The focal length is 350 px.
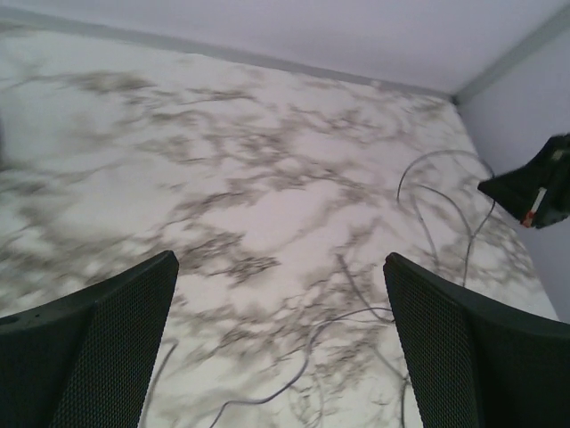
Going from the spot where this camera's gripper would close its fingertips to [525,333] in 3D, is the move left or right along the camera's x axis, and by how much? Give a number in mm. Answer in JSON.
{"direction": "right", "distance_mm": 51}

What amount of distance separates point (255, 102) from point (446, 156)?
1.375 feet

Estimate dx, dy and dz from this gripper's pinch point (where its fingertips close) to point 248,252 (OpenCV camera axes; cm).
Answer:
(-3.6, 2.6, 26.3)

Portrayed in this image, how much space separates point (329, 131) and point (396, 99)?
0.742ft

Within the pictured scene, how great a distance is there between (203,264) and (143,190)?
4.14 inches

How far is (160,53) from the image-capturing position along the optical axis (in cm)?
47.2

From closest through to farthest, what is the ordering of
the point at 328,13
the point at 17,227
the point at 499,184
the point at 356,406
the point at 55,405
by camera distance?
1. the point at 55,405
2. the point at 17,227
3. the point at 356,406
4. the point at 499,184
5. the point at 328,13

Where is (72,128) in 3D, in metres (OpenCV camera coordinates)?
(-0.230, -0.093, 0.374)

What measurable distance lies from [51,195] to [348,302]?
355mm

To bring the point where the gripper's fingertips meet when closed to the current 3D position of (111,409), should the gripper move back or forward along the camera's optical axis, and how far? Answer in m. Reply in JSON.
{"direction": "back", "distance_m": 0.056}

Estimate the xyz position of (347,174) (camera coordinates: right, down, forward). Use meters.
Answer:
(0.098, -0.064, 0.546)

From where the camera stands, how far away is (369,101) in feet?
2.15

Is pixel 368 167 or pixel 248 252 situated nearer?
pixel 248 252

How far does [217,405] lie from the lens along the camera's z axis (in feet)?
1.09

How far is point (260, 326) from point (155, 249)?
0.460 feet

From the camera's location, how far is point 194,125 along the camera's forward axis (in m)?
0.45

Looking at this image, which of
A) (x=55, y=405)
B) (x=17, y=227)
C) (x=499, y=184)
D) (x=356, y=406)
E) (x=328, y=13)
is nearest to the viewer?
(x=55, y=405)

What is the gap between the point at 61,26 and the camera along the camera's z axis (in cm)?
42.2

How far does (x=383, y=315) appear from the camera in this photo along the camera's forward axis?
18.34 inches

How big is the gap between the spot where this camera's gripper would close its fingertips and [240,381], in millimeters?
252

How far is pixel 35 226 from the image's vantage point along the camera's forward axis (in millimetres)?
321

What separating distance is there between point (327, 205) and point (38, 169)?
0.34m

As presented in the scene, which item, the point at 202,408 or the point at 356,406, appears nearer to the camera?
the point at 202,408

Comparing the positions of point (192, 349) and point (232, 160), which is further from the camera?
point (232, 160)

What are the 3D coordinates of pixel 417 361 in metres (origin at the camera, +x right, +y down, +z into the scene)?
(0.043, 0.048, 0.114)

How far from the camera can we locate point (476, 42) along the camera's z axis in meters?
0.70

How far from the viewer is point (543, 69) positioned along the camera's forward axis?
720 millimetres
